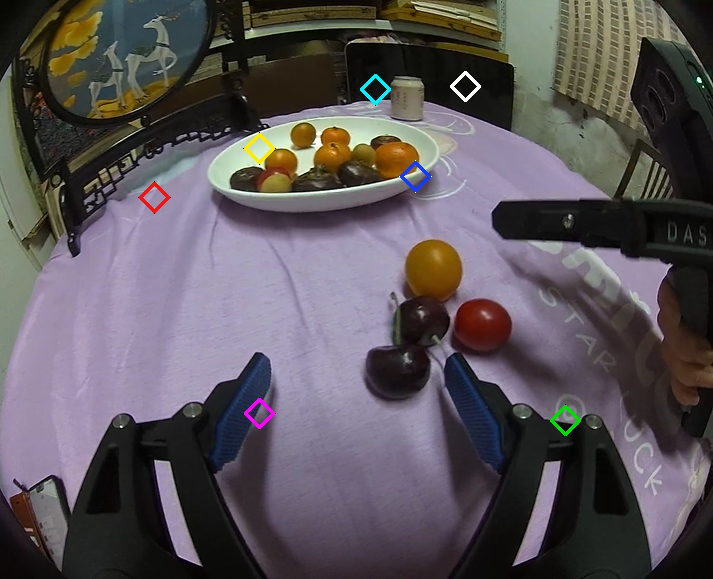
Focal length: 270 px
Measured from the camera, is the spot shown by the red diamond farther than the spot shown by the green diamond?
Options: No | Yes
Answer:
Yes
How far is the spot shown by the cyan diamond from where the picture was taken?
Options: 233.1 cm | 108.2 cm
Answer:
233.1 cm
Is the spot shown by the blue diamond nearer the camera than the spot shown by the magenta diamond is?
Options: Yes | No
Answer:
No
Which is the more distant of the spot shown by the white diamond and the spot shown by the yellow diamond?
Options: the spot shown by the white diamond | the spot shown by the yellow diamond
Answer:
the spot shown by the white diamond
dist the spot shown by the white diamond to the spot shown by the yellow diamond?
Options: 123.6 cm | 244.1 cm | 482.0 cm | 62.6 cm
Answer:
123.6 cm
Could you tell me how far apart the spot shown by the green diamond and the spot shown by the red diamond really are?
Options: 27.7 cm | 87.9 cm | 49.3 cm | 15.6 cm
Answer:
49.3 cm
